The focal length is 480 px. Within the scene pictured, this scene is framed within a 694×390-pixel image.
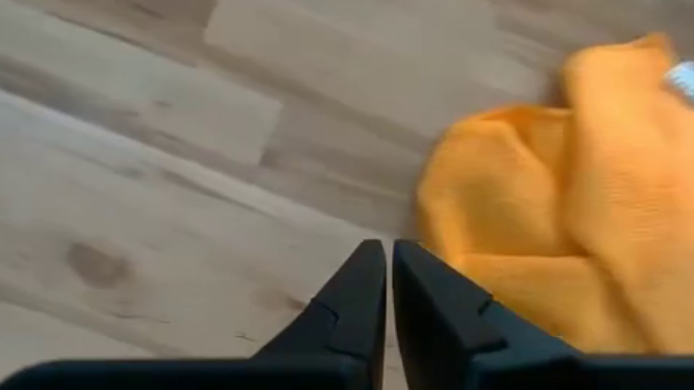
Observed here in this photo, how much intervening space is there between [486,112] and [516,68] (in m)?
0.028

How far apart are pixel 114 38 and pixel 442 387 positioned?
0.238 meters

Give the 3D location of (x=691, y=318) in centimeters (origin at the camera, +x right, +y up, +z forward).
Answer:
(13.6, -4.9, 18.7)

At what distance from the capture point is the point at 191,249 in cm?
23.6

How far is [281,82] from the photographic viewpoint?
0.236 m

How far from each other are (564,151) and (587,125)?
1.4cm

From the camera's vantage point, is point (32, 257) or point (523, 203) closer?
point (523, 203)

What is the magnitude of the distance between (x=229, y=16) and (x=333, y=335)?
21.2 centimetres

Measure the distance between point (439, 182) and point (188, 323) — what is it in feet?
0.461

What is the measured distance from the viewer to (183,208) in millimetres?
236

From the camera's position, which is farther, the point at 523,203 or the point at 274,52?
the point at 274,52

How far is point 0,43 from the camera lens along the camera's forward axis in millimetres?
237

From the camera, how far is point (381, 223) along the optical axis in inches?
9.28

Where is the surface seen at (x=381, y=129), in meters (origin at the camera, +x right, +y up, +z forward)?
(0.017, 0.033, 0.236)

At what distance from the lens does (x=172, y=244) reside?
0.774 ft

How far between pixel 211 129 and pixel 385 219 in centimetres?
9.8

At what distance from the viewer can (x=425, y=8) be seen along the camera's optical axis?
0.236m

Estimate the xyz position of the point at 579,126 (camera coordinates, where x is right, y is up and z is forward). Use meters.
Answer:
(0.100, 0.030, 0.204)

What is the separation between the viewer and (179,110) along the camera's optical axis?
237 mm

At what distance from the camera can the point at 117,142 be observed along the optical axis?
23.7 centimetres
